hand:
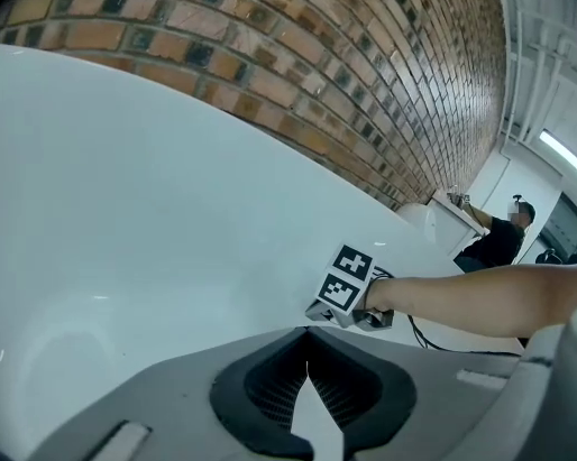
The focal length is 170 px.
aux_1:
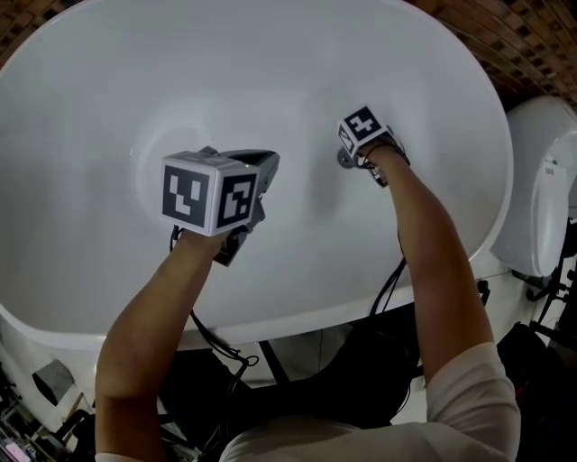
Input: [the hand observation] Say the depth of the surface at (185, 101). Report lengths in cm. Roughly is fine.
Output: 22 cm
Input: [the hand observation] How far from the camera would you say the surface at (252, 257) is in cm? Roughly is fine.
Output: 46 cm
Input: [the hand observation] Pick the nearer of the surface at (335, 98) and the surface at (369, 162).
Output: the surface at (335, 98)
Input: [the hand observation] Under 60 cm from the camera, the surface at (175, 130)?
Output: yes
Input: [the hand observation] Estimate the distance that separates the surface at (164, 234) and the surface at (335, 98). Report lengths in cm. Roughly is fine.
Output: 50 cm
